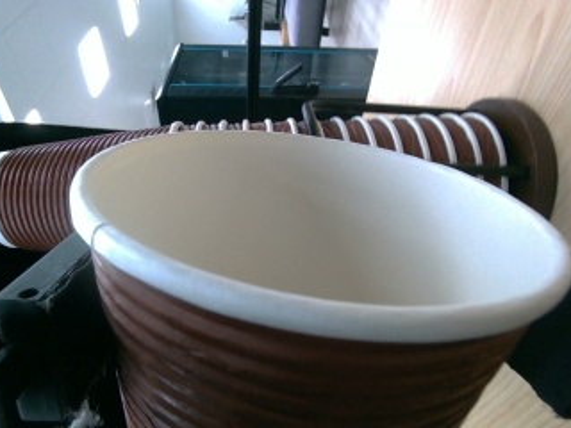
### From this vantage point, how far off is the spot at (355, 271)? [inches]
4.2 inches.

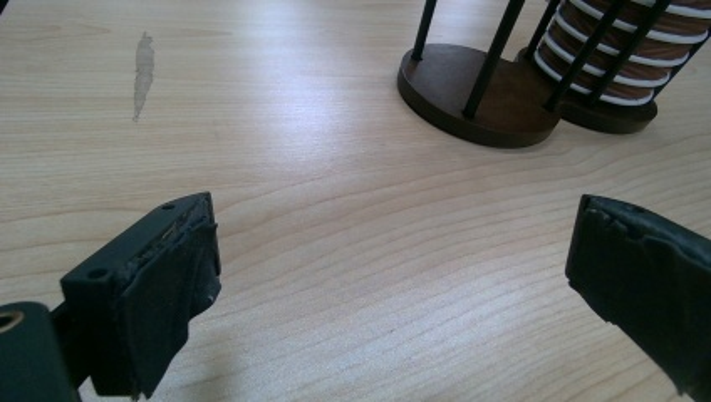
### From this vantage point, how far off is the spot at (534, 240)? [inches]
6.4 inches.

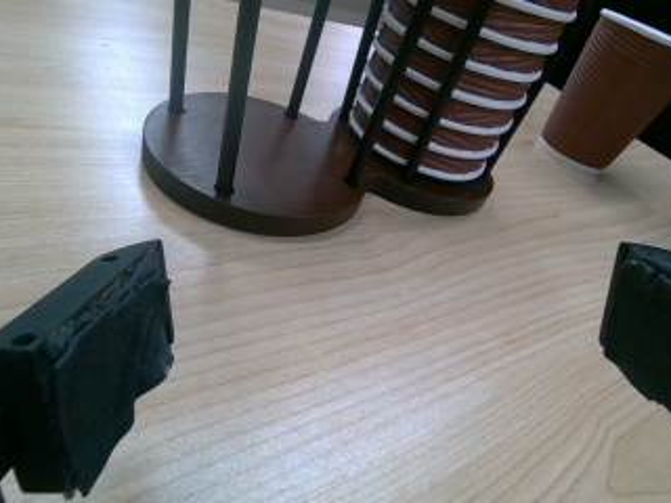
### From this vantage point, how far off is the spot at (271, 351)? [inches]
5.7 inches.

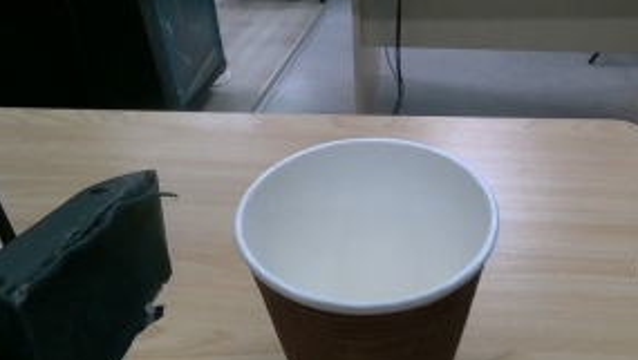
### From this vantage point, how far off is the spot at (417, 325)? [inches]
5.6 inches.

